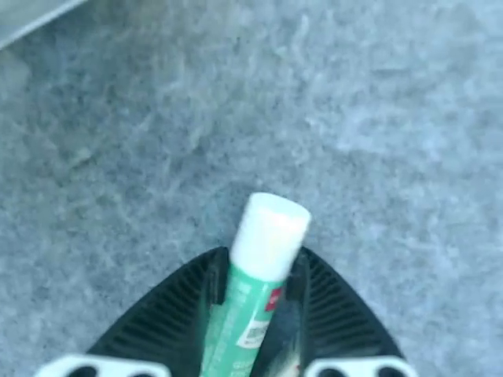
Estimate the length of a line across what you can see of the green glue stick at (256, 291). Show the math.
Real size ~ 1.7 cm
Opposite edges: (227, 282), (277, 299)
Apparent size = sqrt((277 - 227)**2 + (299 - 282)**2) = 53 px
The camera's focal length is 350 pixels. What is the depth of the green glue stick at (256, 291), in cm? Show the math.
Depth = focal length * real size / apparent size = 350 * 1.7 / 53 = 11.2 cm
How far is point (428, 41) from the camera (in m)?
0.10
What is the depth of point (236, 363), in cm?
11.6
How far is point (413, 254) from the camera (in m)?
0.12
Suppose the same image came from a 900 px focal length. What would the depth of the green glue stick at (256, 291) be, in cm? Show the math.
Depth = focal length * real size / apparent size = 900 * 1.7 / 53 = 28.9 cm
